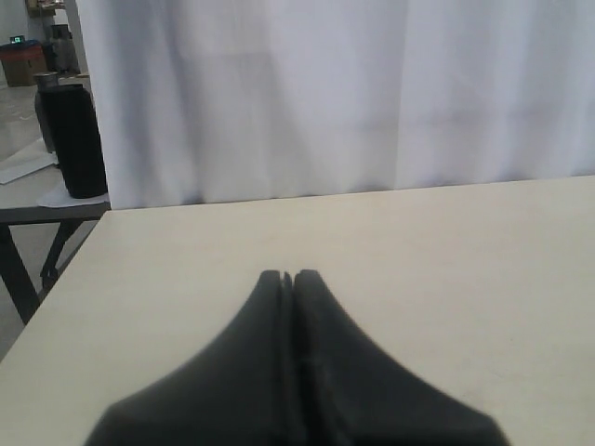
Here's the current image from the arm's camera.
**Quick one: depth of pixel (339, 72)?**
That's 25.2 inches.

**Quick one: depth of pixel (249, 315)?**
That's 3.5 inches.

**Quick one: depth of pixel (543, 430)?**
That's 12.7 inches.

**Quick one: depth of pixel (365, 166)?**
That's 27.6 inches.

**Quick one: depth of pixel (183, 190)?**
That's 27.7 inches.

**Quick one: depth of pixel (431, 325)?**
That's 16.8 inches.

